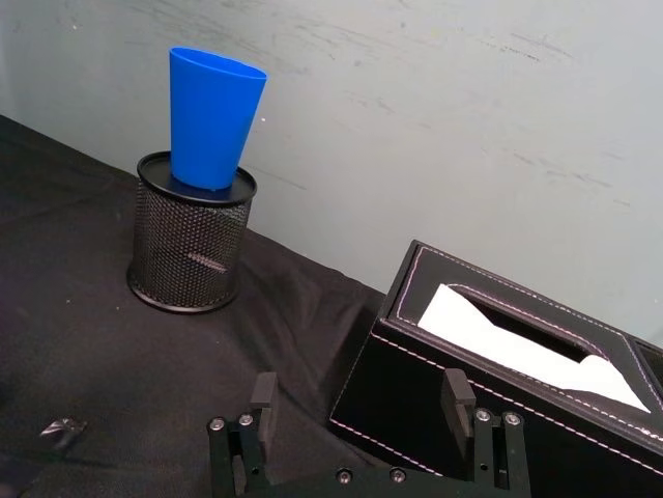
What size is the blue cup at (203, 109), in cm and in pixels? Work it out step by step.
Physical size: about 9.5 cm
Endpoints: (180, 180), (221, 56)
Size in the image = sqrt((221 - 180)^2 + (180 - 56)^2) = 131 px
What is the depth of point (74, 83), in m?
0.811
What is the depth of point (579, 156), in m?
0.591
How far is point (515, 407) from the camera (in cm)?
21.0
